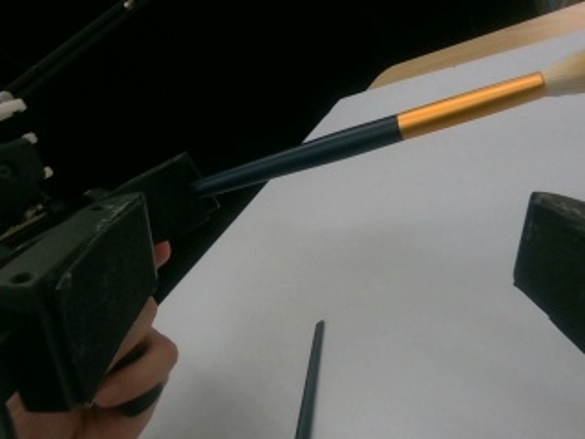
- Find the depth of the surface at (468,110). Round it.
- Approximately 10 cm
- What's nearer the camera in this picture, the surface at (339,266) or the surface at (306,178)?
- The surface at (339,266)
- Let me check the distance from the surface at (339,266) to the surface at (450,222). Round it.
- Approximately 9 cm
